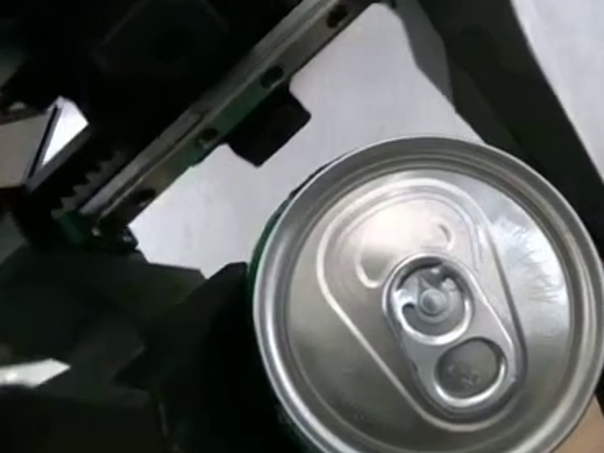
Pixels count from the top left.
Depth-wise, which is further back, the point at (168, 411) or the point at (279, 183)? The point at (279, 183).
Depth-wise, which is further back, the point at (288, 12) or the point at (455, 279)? The point at (288, 12).
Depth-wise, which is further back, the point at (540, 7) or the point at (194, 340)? The point at (540, 7).
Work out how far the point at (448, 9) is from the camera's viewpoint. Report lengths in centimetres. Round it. About 10 cm.
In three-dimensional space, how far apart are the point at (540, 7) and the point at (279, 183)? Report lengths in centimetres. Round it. About 24 cm.
